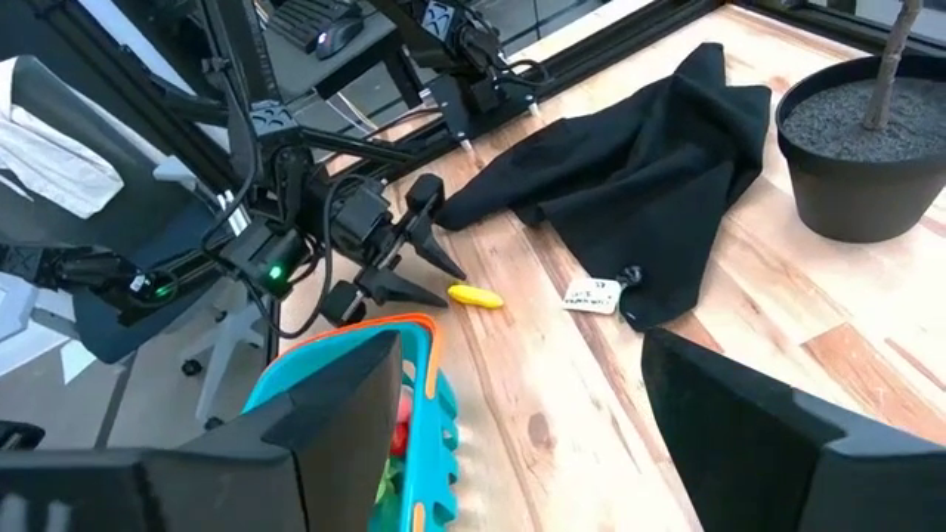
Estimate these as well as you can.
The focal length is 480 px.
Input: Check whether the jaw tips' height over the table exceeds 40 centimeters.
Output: no
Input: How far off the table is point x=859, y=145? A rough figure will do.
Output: 8 centimeters
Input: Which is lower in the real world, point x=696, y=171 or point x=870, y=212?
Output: point x=696, y=171
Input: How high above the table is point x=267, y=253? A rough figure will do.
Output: 12 centimeters
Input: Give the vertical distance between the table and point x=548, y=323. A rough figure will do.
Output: 0 centimeters
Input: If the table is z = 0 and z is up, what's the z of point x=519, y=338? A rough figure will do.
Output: 0 centimeters
